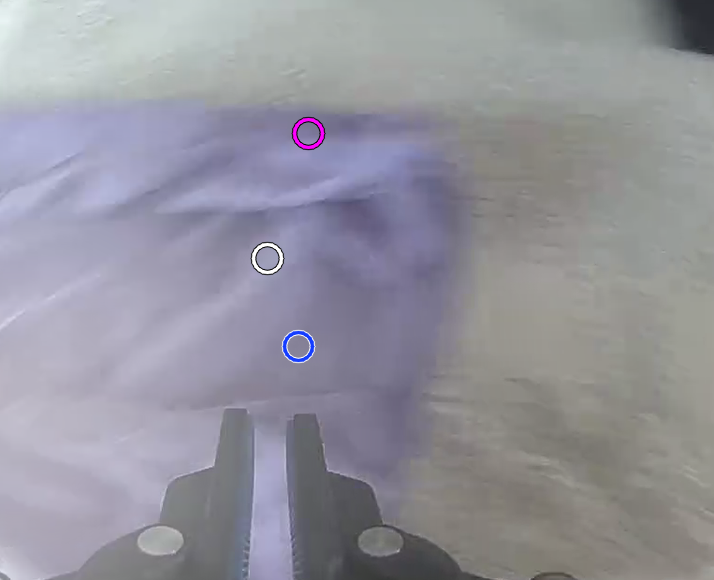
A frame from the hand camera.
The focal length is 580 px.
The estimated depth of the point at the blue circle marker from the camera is 7.6 inches.
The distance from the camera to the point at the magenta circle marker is 8.9 inches.
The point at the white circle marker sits 8.1 inches from the camera.
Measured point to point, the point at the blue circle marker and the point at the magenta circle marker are 3.4 inches apart.
